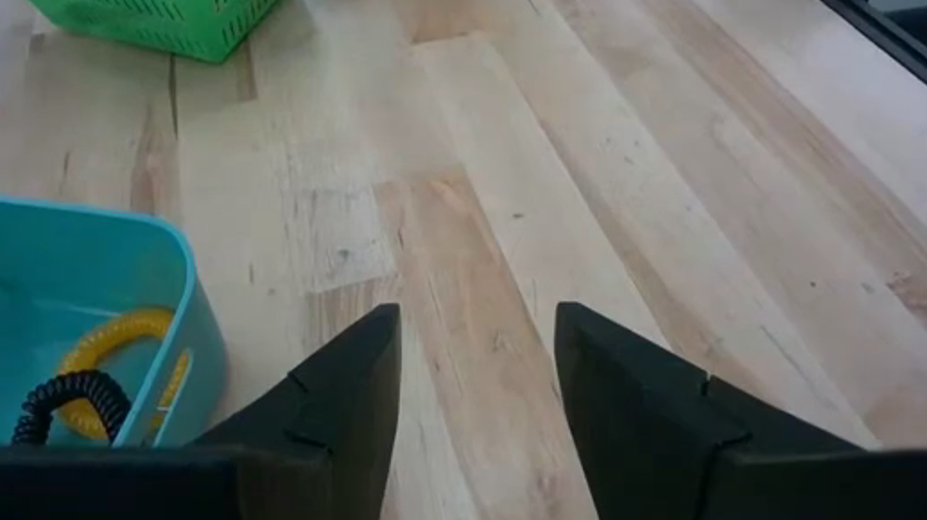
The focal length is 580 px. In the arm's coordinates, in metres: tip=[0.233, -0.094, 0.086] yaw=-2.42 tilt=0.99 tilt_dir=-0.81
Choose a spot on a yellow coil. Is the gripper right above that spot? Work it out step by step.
Yellow coil: at (146, 323)
Spot straight below the gripper: (478, 465)
Error right in the picture ≈ -0.124 m
Error up in the picture ≈ 0.049 m
Picture right, in the arm's axes = (cos(yaw), sin(yaw)) = (cos(-2.42), sin(-2.42)) = (-0.751, -0.661)
Picture up, in the arm's axes = (-sin(yaw), cos(yaw)) = (0.661, -0.751)
Move = error right * picture right + error up * picture up = -0.124 * (-0.751, -0.661) + 0.049 * (0.661, -0.751) = (0.126, 0.045) m
Target = tip + move = (0.233, -0.094) + (0.126, 0.045) = (0.359, -0.049) m
Length of the move = sqrt(0.126^2 + 0.045^2) = 0.134 m
Lined up (within 0.02 m)? 0.134 >= 0.02, so no
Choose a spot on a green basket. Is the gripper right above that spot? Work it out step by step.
Green basket: at (190, 18)
Spot straight below the gripper: (478, 465)
Error right in the picture ≈ -0.137 m
Error up in the picture ≈ 0.209 m
Picture right, in the arm's axes = (cos(yaw), sin(yaw)) = (cos(-2.42), sin(-2.42)) = (-0.751, -0.661)
Picture up, in the arm's axes = (-sin(yaw), cos(yaw)) = (0.661, -0.751)
Move = error right * picture right + error up * picture up = -0.137 * (-0.751, -0.661) + 0.209 * (0.661, -0.751) = (0.241, -0.066) m
Target = tip + move = (0.233, -0.094) + (0.241, -0.066) = (0.474, -0.160) m
Length of the move = sqrt(0.241^2 + (-0.066)^2) = 0.250 m
Lined up (within 0.02 m)? 0.250 >= 0.02, so no
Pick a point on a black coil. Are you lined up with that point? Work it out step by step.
Black coil: at (86, 384)
Spot straight below the gripper: (478, 465)
Error right in the picture ≈ -0.128 m
Error up in the picture ≈ 0.019 m
Picture right, in the arm's axes = (cos(yaw), sin(yaw)) = (cos(-2.42), sin(-2.42)) = (-0.751, -0.661)
Picture up, in the arm's axes = (-sin(yaw), cos(yaw)) = (0.661, -0.751)
Move = error right * picture right + error up * picture up = -0.128 * (-0.751, -0.661) + 0.019 * (0.661, -0.751) = (0.109, 0.070) m
Target = tip + move = (0.233, -0.094) + (0.109, 0.070) = (0.342, -0.024) m
Length of the move = sqrt(0.109^2 + 0.070^2) = 0.130 m
Lined up (within 0.02 m)? 0.130 >= 0.02, so no
